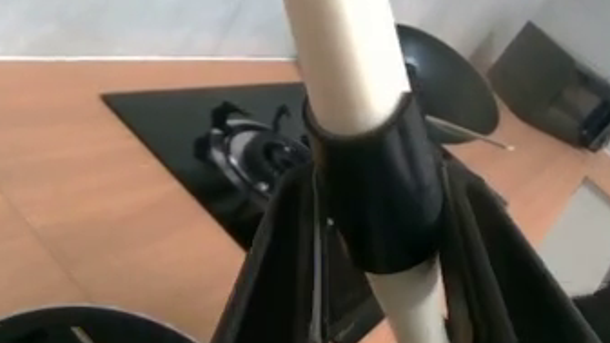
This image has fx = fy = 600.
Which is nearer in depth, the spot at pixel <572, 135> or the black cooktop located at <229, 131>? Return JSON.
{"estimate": "black cooktop located at <229, 131>"}
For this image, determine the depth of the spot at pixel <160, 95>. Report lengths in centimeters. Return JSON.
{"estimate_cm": 82.0}
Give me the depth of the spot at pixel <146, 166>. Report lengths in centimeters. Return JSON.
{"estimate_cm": 70.1}
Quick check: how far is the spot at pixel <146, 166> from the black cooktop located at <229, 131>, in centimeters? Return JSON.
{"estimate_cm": 14.5}
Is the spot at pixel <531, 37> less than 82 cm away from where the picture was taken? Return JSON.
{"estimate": false}
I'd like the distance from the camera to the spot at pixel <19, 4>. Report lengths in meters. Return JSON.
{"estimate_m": 0.678}
